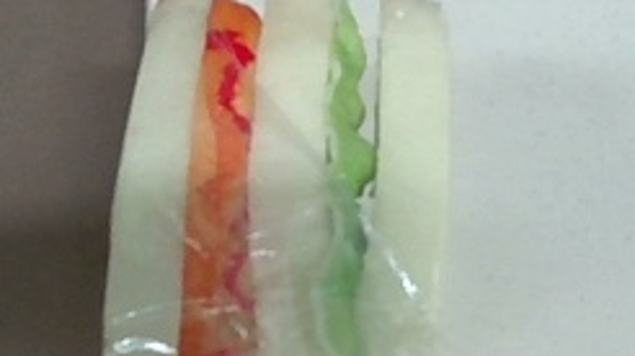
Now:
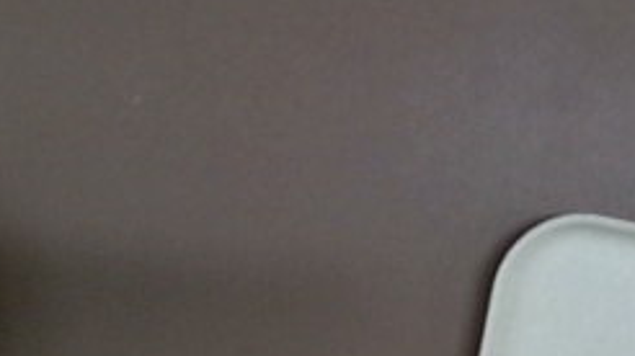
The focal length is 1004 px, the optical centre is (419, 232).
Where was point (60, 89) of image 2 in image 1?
out of view
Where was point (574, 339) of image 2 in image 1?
out of view
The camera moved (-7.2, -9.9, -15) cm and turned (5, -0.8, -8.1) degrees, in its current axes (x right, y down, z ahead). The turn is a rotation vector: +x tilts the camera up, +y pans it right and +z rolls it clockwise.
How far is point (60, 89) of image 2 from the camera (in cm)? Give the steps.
Match in image 1: out of view, so can't triangulate
Depth by eye ≈ 37.7 cm
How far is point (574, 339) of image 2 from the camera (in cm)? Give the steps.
Match in image 1: out of view, so can't triangulate
Depth by eye ≈ 39.1 cm
